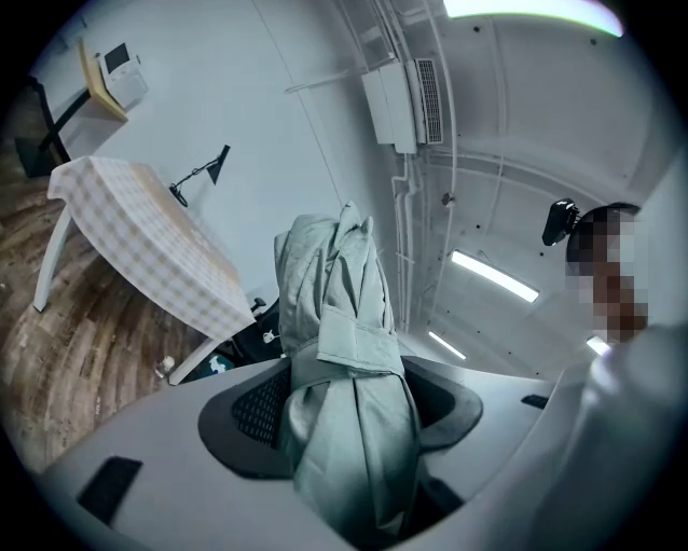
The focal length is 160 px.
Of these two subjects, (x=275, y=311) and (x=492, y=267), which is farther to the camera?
(x=492, y=267)

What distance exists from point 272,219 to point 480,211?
6.556 ft

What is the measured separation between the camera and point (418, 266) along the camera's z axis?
222.3cm

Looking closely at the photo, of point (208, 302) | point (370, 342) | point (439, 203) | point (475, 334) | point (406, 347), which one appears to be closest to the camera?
point (370, 342)

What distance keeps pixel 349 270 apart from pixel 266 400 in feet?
0.29

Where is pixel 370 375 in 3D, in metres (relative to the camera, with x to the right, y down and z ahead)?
(0.014, 0.053, 0.078)

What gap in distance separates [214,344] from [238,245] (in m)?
0.88

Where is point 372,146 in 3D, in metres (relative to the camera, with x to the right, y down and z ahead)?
(0.307, -1.387, 1.459)

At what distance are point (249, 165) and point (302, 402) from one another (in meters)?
1.47

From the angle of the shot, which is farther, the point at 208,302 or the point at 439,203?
the point at 439,203

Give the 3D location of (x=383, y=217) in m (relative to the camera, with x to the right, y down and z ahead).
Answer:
(0.515, -0.764, 2.033)

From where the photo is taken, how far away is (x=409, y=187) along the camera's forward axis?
135.9 centimetres

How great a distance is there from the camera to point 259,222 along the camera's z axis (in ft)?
4.10

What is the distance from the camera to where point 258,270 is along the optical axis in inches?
55.84

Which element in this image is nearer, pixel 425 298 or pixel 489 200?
pixel 489 200

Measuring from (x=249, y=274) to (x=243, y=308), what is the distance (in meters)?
0.79

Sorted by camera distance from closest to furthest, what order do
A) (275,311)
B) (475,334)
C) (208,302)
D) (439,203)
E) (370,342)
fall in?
(370,342)
(208,302)
(275,311)
(439,203)
(475,334)

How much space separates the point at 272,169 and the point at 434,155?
1483mm

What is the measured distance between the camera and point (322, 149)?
1.23 meters

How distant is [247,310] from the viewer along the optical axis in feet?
2.44

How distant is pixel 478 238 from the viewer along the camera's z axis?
4.888ft

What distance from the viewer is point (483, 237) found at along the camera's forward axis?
1.43m

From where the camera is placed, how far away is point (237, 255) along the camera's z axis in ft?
4.10
